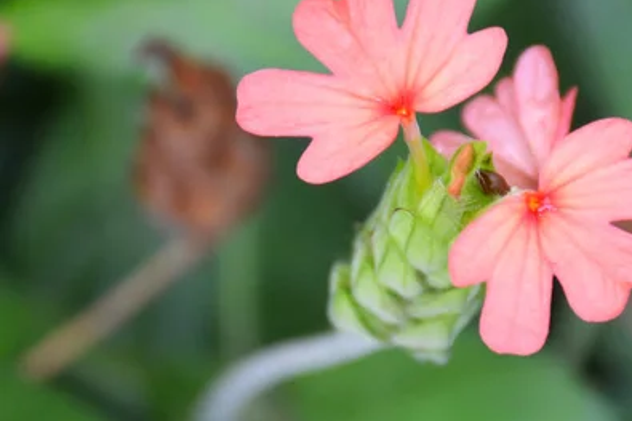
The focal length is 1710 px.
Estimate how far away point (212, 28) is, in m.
0.310
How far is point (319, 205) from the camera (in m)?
0.379
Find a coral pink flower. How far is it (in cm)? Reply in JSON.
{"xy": [375, 66], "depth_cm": 19.9}
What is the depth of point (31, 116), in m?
0.406
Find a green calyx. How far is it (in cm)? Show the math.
Location: (413, 258)
Opposite edges: (381, 341), (466, 144)
Size in pixels = sqrt((466 - 381)^2 + (341 - 144)^2) = 215 px
Physical size ≈ 2.6 cm
Distance from the camera = focal length * physical size / size in pixels = 1710 * 2.6 / 215 = 20.7 cm
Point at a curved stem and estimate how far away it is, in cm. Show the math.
Location: (272, 375)
Opposite edges: (196, 416), (357, 335)
Size in pixels = sqrt((357 - 196)^2 + (416 - 335)^2) = 180 px
Physical size ≈ 2.8 cm
Distance from the camera = focal length * physical size / size in pixels = 1710 * 2.8 / 180 = 26.6 cm
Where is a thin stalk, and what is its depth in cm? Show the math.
Location: (112, 309)
Opposite edges: (26, 375), (200, 244)
Size in pixels = sqrt((200 - 26)^2 + (375 - 244)^2) = 218 px
Physical size ≈ 4.1 cm
Distance from the camera = focal length * physical size / size in pixels = 1710 * 4.1 / 218 = 32.2 cm
